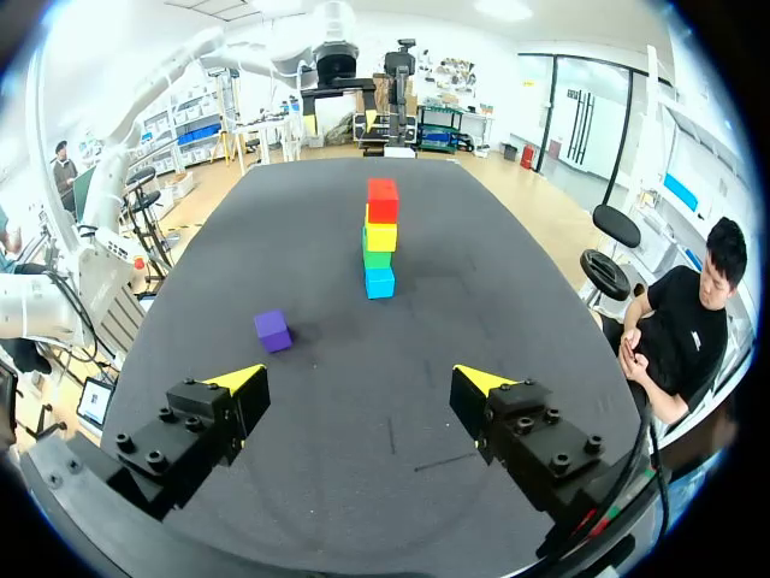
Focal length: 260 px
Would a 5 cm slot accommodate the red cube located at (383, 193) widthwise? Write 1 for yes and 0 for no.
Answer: 1
